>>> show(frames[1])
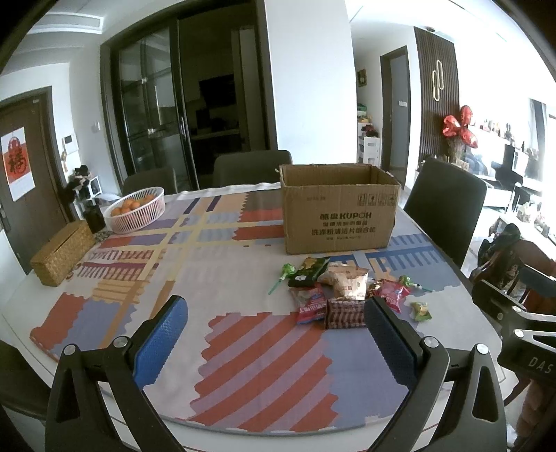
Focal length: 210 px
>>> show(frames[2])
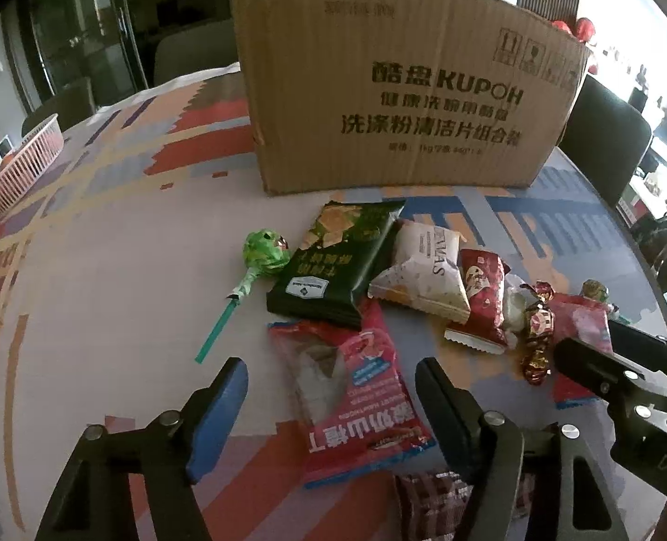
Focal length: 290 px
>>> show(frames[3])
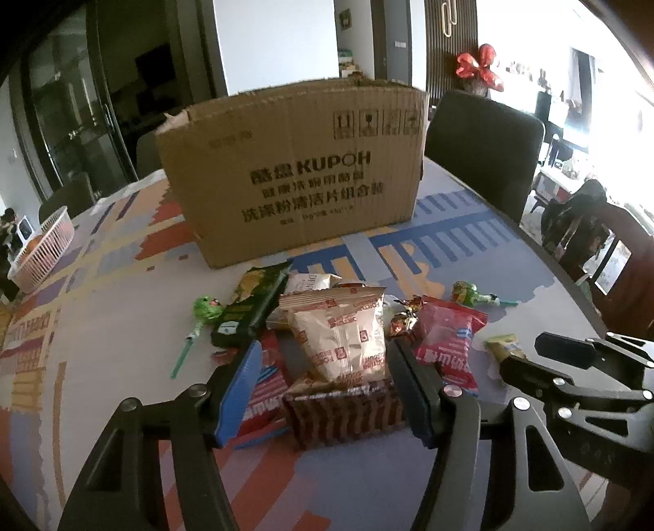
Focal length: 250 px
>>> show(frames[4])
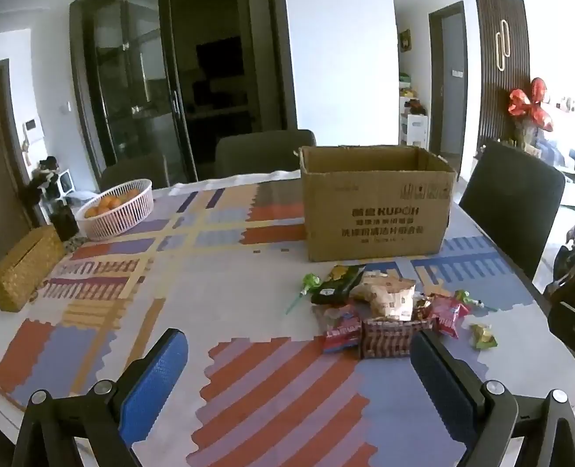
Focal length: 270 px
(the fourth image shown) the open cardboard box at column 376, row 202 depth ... 36.0 cm.
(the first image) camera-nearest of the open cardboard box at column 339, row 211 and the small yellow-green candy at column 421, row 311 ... The small yellow-green candy.
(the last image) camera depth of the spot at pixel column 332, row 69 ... 126.5 cm.
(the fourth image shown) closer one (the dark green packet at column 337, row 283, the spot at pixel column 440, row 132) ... The dark green packet at column 337, row 283.
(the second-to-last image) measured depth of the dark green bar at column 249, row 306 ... 18.3 cm.
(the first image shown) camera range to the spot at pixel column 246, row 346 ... 27.2 cm.
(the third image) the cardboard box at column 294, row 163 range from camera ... 18.3 cm.
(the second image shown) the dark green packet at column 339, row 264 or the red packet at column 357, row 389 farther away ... The dark green packet.
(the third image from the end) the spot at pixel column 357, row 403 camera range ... 10.3 cm.
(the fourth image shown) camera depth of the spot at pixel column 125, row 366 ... 27.6 cm.
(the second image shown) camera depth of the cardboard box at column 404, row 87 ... 13.1 cm.
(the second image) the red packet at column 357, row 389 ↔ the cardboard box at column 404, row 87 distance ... 15.3 cm.
